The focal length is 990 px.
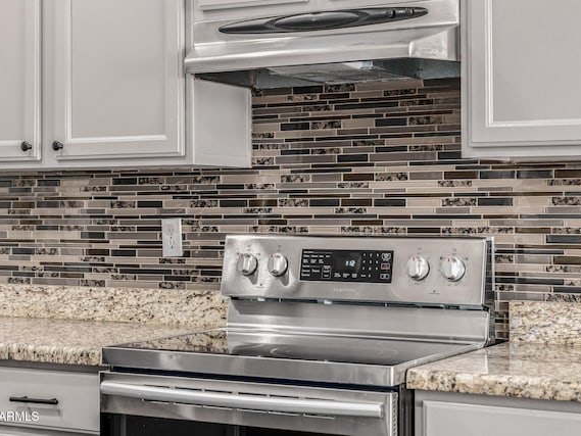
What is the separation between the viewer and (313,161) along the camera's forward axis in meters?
2.85

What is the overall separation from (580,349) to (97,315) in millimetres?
1499

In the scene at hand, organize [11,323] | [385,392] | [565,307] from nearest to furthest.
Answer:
[385,392] → [565,307] → [11,323]

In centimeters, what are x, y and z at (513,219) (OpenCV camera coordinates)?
(58, 0, 257)

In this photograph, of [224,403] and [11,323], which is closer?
[224,403]

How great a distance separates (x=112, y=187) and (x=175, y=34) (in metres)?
0.65

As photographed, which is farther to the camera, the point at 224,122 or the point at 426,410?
the point at 224,122

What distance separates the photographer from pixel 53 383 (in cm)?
247

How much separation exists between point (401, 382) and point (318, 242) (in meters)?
0.71

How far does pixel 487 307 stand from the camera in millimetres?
2495

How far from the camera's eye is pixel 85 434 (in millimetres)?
2439

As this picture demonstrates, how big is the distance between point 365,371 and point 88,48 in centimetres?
132

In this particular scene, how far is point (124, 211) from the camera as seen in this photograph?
123 inches

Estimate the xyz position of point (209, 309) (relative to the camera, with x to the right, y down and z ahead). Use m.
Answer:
(-0.24, 0.27, 2.93)

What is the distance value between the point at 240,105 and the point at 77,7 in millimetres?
541

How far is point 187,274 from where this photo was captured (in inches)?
119

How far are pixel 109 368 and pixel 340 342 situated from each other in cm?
58

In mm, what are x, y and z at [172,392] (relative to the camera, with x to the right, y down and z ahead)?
(-267, 394, 2231)

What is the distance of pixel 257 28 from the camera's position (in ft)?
8.30

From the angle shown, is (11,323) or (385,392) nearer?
(385,392)

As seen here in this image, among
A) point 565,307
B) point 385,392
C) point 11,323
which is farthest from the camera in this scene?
point 11,323

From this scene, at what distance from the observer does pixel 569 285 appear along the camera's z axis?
8.21 ft

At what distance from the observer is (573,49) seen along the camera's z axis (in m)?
2.21
